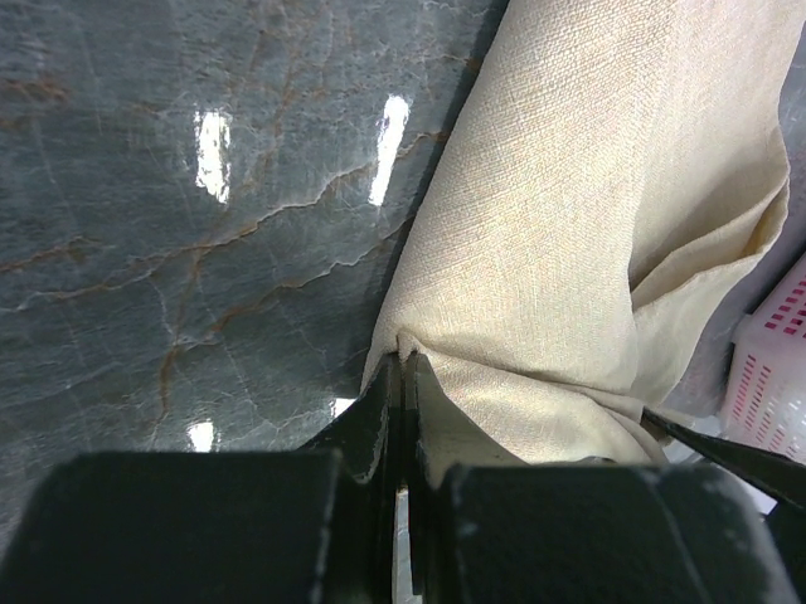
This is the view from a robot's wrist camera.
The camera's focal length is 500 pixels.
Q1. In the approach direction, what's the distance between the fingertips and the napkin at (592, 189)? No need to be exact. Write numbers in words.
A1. Five centimetres

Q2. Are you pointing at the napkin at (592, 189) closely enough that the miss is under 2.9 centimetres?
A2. No

